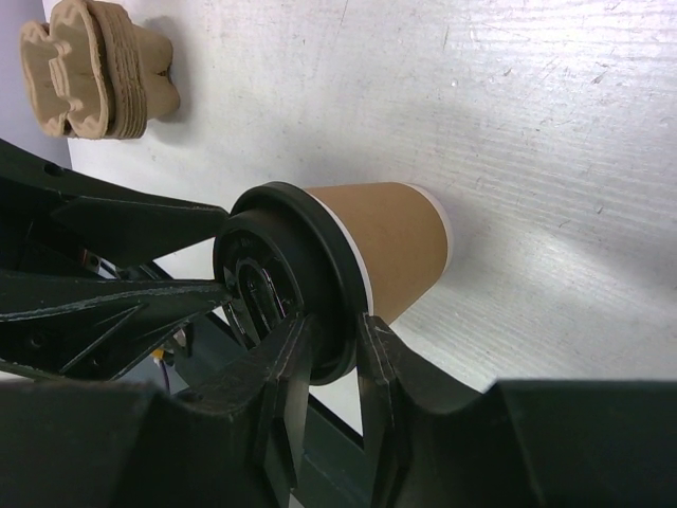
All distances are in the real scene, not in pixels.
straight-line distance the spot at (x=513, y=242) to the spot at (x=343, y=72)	0.138 metres
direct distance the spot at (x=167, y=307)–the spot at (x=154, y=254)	0.055 metres
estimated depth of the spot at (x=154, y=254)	0.224 metres
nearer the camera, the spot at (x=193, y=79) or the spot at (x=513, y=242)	the spot at (x=513, y=242)
